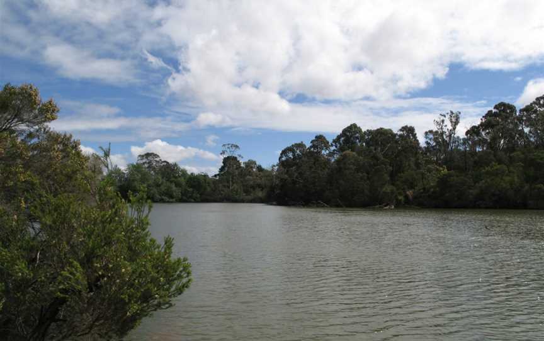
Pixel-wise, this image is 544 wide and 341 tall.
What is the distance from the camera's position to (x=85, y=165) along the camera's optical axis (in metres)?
14.0

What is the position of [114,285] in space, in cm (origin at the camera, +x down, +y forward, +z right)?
(223, 767, -305)

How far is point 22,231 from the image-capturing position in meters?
8.80

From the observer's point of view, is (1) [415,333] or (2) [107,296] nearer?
(2) [107,296]

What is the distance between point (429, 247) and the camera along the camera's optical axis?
25984 millimetres

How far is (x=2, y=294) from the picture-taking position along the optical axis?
7.29 metres

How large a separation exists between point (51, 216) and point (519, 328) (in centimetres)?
1233

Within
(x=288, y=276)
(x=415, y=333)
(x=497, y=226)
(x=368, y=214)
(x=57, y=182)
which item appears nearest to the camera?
(x=415, y=333)

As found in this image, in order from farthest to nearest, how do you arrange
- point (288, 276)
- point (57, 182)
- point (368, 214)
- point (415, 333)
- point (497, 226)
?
1. point (368, 214)
2. point (497, 226)
3. point (288, 276)
4. point (57, 182)
5. point (415, 333)

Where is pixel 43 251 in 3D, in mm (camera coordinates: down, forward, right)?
(1704, 8258, -4770)

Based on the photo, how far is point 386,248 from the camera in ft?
84.2

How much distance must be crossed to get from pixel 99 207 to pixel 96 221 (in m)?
1.06

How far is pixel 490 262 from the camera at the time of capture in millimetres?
20641

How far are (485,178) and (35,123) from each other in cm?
7601

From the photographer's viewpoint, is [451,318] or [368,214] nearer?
[451,318]

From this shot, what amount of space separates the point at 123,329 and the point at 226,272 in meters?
9.65

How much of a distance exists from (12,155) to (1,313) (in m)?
5.97

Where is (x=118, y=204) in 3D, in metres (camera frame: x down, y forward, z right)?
(0.74, 8.56, -3.32)

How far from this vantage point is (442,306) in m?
13.2

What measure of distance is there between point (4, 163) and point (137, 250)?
6211 millimetres

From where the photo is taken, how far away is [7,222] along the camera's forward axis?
8508 mm

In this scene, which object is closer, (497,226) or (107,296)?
(107,296)

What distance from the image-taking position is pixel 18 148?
12.2 meters
